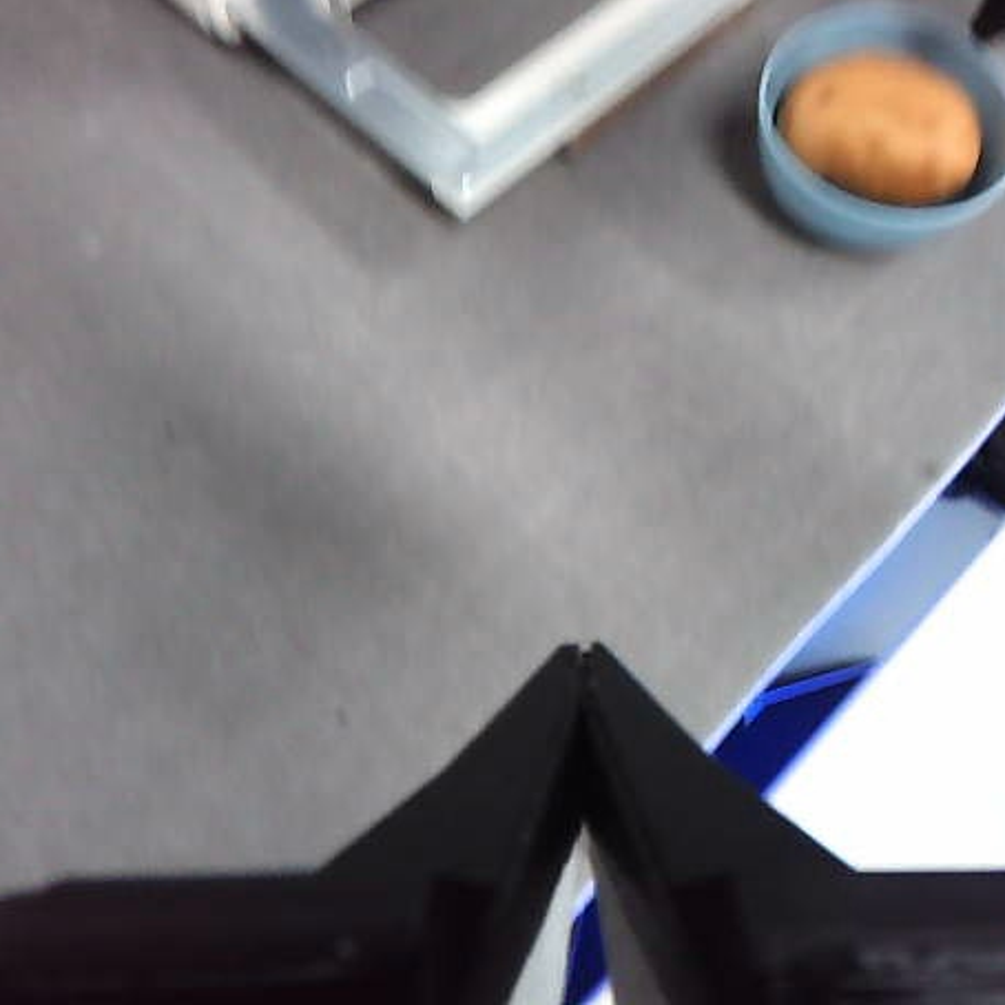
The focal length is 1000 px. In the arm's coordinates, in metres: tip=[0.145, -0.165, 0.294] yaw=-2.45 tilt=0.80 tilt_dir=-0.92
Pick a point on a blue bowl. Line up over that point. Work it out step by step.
Blue bowl: at (846, 220)
Where the gripper would land: (559, 874)
Gap right in the picture ≈ 0.128 m
Gap up in the picture ≈ 0.273 m
Picture right, in the arm's axes = (cos(yaw), sin(yaw)) = (cos(-2.45), sin(-2.45)) = (-0.770, -0.638)
Picture up, in the arm's axes = (-sin(yaw), cos(yaw)) = (0.638, -0.770)
Move = gap right × picture right + gap up × picture up = 0.128 × (-0.770, -0.638) + 0.273 × (0.638, -0.770) = (0.076, -0.292) m
New position = tip + move = (0.145, -0.165) + (0.076, -0.292) = (0.221, -0.457) m
Length of the move = √(0.076² + (-0.292)²) = 0.302 m
Lined up to begin with (within 0.02 m)? 0.302 ≥ 0.02, so no
